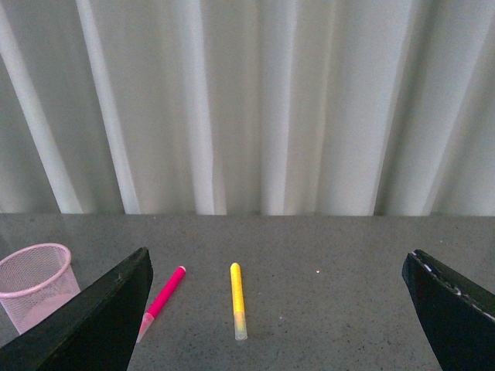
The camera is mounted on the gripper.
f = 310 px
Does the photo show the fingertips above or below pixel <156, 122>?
below
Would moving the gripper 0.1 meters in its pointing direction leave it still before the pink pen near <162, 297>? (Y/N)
Y
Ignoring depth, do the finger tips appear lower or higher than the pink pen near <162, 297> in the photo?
higher
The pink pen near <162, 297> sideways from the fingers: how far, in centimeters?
left by 13.1 centimeters
